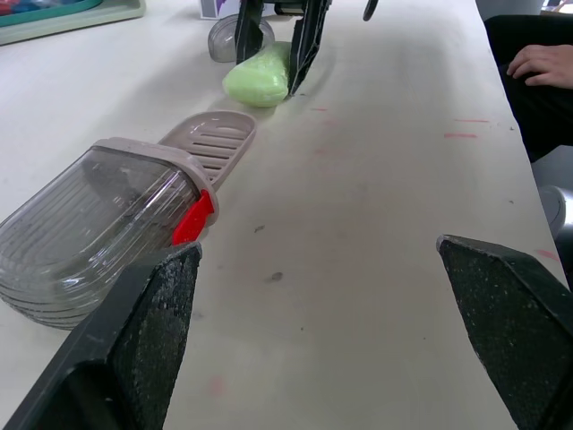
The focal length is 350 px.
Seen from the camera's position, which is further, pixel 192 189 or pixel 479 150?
pixel 479 150

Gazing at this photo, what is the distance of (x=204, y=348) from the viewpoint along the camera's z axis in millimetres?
129

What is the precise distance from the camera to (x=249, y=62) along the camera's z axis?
257 mm

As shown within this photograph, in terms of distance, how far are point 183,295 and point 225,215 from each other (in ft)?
0.317

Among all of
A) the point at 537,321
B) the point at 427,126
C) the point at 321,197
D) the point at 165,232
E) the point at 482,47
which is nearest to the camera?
the point at 537,321

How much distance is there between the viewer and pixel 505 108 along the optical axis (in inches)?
9.48

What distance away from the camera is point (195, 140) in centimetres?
22.9

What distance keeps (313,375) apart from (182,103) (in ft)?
0.743

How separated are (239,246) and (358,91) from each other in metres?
0.166

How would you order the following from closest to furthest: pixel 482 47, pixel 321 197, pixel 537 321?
pixel 537 321
pixel 321 197
pixel 482 47

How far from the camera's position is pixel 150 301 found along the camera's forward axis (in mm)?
68

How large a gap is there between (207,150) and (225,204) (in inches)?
1.98

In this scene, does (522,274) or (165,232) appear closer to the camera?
(522,274)

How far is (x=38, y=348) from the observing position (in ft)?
0.454

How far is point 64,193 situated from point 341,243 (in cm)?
12.3

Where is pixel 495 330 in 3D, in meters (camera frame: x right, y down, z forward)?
(0.045, 0.024, 0.077)

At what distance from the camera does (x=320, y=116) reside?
243mm

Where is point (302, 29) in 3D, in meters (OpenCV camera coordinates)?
(0.009, -0.137, 0.251)

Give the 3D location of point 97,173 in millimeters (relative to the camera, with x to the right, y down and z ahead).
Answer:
(-86, -21, 156)

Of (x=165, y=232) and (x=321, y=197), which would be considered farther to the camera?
(x=321, y=197)

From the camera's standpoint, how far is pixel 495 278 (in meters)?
0.076

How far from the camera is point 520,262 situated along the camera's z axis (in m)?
0.073

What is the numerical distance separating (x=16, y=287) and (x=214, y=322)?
0.227 feet
